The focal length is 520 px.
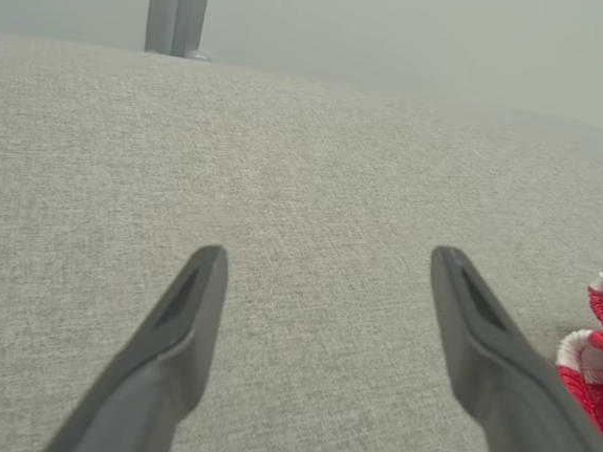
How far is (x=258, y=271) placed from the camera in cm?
20.9

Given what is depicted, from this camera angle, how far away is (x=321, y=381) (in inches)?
7.06

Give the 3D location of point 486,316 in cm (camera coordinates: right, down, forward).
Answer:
(3.1, 1.5, 8.5)

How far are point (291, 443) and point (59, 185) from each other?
14.1cm

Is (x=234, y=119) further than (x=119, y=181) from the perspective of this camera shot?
Yes

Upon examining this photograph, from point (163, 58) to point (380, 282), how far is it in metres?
0.248

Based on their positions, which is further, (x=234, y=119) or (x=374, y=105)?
(x=374, y=105)

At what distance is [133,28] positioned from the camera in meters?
0.632

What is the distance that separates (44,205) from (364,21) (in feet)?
2.037

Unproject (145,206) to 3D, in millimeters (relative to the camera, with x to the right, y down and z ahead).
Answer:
(-66, -9, 219)

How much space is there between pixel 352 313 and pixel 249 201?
74mm

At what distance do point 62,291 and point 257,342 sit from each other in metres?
0.069

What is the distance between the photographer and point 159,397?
7.4 cm

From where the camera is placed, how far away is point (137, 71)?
0.326m

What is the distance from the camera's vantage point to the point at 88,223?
0.664 ft

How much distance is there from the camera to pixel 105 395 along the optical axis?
7.0 centimetres

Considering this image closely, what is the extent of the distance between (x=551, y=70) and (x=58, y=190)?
2.943 feet

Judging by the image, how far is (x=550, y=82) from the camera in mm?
902

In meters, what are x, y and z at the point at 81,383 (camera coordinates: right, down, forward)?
(-0.066, 0.047, 0.154)

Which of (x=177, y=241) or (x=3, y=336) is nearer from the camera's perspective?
(x=3, y=336)

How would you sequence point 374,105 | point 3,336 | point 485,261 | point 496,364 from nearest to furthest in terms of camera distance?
point 496,364 → point 3,336 → point 485,261 → point 374,105

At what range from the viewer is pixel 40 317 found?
0.166 metres

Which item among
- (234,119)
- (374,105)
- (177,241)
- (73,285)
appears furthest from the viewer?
(374,105)
